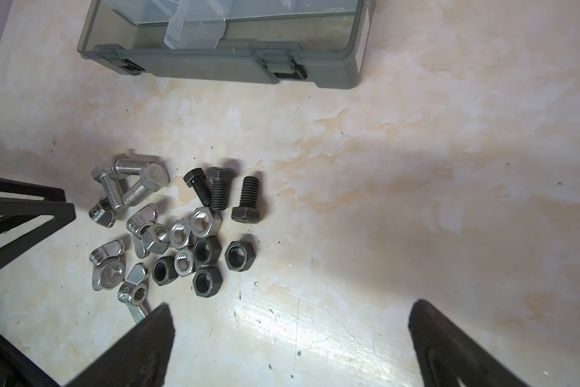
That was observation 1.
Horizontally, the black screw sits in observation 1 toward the left.
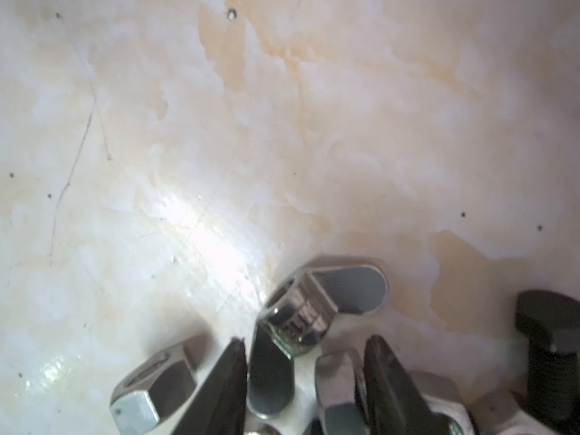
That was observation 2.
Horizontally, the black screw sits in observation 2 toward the right.
